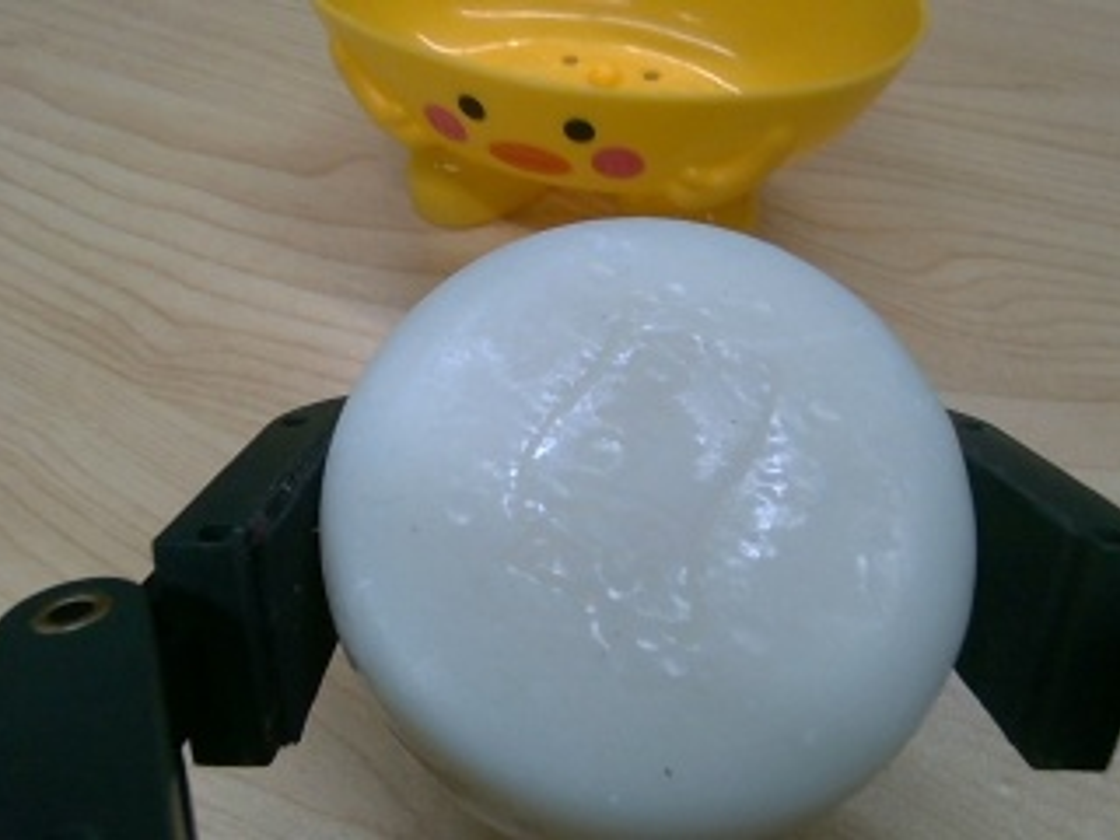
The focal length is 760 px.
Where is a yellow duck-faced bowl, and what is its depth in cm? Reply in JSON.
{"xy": [614, 96], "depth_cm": 12.4}
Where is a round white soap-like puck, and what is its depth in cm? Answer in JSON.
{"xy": [656, 526], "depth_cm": 6.8}
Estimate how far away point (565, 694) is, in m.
0.064
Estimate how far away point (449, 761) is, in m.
0.065
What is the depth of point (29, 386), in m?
0.174
